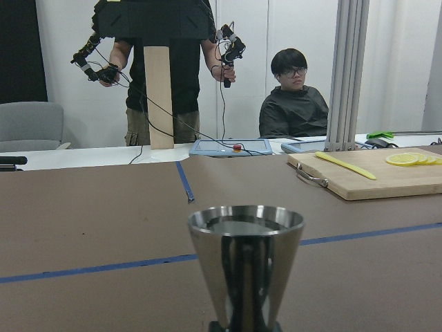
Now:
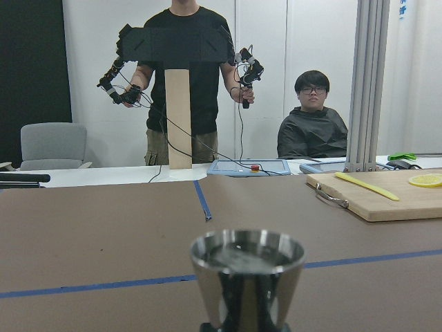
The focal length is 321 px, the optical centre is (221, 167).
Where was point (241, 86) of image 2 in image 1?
[222, 64]
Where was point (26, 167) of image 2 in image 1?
[1, 149]
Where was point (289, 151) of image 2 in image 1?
[271, 130]
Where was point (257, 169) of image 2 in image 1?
[239, 148]
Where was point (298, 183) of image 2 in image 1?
[279, 163]
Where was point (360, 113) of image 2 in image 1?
[340, 92]
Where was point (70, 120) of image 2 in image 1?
[46, 99]
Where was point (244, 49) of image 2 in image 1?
[226, 26]
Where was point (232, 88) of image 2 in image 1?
[213, 67]
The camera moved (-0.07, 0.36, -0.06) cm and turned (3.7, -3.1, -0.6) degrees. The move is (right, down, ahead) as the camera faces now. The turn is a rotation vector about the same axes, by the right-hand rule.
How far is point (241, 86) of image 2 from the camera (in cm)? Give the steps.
Same point in image 1: (222, 64)
Lens distortion: small
Corrected for the turn = (222, 64) rotated by (-3.7, 3.1, 0.6) degrees = (240, 86)
Disparity in x = 240 - 241 = -1 px, too small to triangulate
Estimated depth ≈ 140.2 cm
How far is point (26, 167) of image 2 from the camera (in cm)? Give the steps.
Same point in image 1: (1, 149)
Lens distortion: small
Corrected for the turn = (1, 149) rotated by (-3.7, 3.1, 0.6) degrees = (26, 168)
Disparity in y = 168 - 167 = 1 px, too small to triangulate
Estimated depth ≈ 212.7 cm
